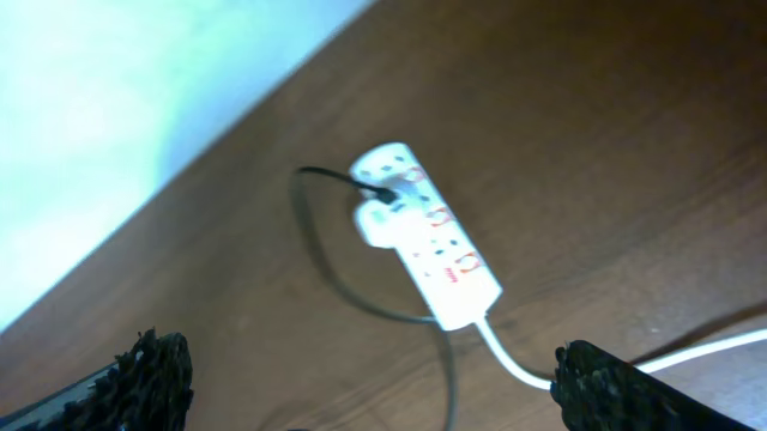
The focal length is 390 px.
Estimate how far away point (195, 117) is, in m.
0.525
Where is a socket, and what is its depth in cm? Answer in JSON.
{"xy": [411, 226], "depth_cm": 38.9}
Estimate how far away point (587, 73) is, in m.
0.392
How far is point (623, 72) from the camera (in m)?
0.380
